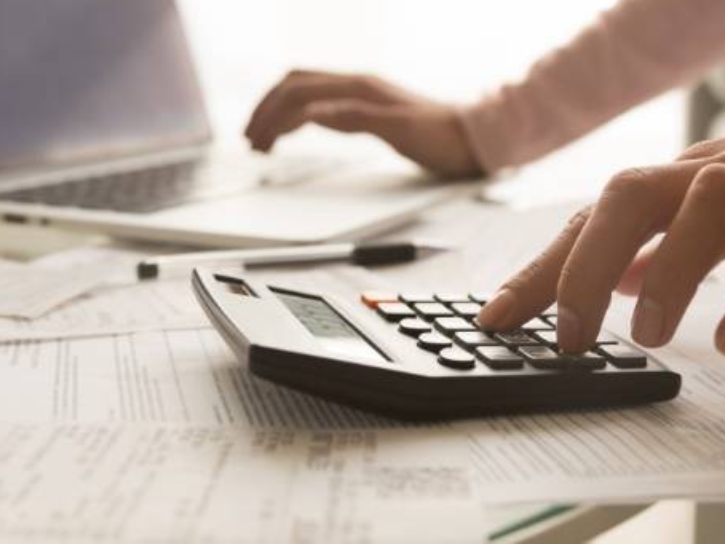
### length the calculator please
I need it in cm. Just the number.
13.0

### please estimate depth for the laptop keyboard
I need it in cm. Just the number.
66.5

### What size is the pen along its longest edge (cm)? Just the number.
12.6

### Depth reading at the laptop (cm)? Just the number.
70.4

